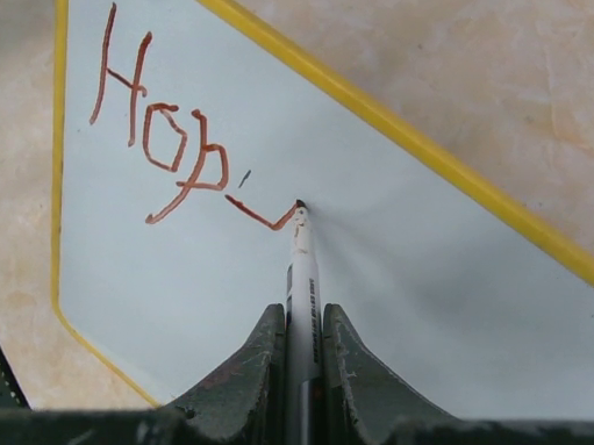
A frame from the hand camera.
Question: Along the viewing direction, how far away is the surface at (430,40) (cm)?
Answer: 39.5 centimeters

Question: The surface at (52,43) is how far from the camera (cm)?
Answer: 42.7 centimeters

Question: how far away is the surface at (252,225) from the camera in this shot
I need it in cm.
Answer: 20.9 centimeters

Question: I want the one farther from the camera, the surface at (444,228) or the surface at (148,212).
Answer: the surface at (148,212)

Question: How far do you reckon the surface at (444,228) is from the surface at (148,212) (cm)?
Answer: 14.6 centimeters

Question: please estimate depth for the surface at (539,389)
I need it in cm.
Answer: 16.8 centimeters

